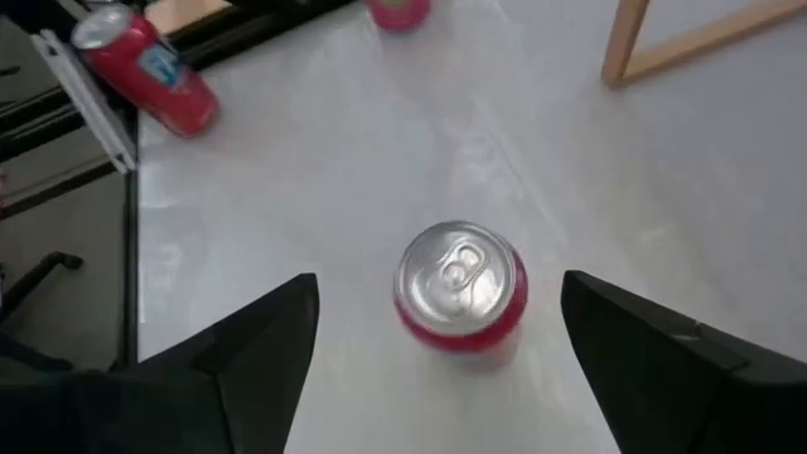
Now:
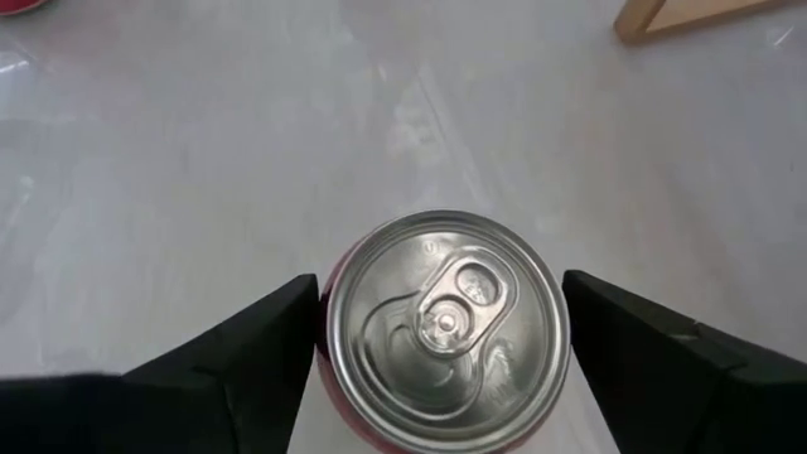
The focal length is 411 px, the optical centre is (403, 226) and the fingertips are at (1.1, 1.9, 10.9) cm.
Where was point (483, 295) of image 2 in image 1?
[472, 260]
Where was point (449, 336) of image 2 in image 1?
[456, 280]
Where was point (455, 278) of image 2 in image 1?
[458, 253]
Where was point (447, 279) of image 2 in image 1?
[453, 254]
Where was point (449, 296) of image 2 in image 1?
[455, 262]
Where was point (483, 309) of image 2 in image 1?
[472, 266]
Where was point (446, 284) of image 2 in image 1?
[453, 257]
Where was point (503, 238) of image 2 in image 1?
[481, 232]
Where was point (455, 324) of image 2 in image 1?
[459, 275]
